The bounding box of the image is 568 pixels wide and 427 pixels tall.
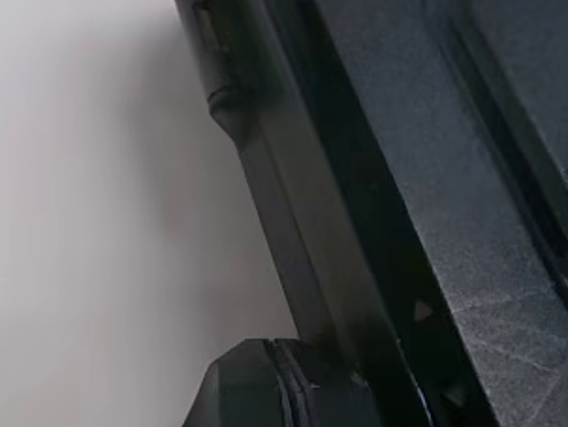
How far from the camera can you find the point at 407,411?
0.07 m

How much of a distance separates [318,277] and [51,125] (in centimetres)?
5.6

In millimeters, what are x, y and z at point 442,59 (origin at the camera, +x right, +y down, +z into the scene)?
(19, -19, 96)

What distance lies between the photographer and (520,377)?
0.238 ft

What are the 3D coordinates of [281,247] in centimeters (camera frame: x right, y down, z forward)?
(-0.1, 0.5, 10.5)

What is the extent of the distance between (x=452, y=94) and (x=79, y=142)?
60 millimetres

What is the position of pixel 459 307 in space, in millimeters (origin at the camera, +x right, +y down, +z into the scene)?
(17, 10, 76)

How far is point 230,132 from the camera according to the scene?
0.11 meters

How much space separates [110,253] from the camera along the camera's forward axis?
111 mm

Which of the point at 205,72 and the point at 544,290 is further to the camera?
the point at 205,72

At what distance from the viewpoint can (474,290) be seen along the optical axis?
0.08m

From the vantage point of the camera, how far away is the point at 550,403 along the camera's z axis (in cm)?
7.2

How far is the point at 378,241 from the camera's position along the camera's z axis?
8.2cm

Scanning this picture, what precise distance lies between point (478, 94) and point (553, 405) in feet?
0.13

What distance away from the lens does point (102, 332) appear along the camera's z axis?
0.339 feet

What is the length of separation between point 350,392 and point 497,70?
4.6 cm

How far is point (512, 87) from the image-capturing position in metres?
0.10

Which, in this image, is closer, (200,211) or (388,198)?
(388,198)

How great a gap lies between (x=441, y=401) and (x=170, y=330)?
0.05 meters
